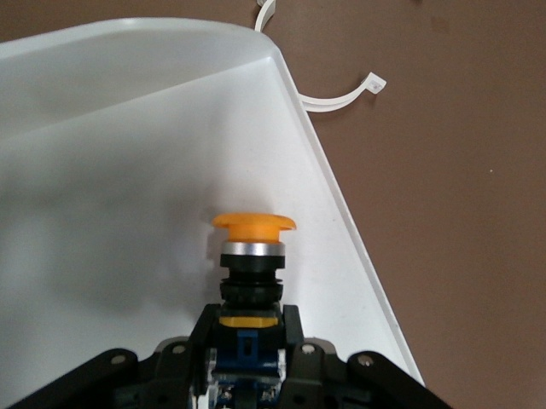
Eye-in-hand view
(1) Please tell me the depth of the spot at (374, 143) as seen from the camera. Tell me briefly.
Solution: Looks like 42 centimeters.
(2) Using depth, how far is the spot at (18, 191) from the spot at (414, 294)? Tell me briefly.
Solution: My estimate is 41 centimeters.
(3) What is the depth value of the spot at (414, 294)? Tell me briefly.
Solution: Close to 41 centimeters.
(4) I need to know which of the spot at (528, 202) and the spot at (162, 79) is farther from the camera. Tell me briefly.
Solution: the spot at (528, 202)
